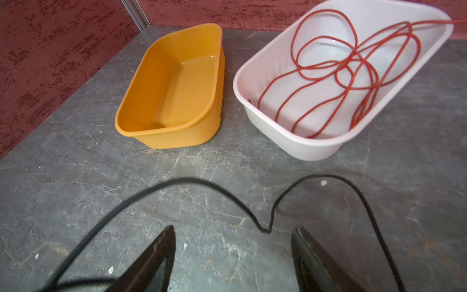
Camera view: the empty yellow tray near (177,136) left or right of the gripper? left
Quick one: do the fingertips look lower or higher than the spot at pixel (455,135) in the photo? lower
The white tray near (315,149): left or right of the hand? right
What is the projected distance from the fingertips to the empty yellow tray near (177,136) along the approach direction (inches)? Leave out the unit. 5.9
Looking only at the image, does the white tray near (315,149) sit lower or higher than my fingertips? higher
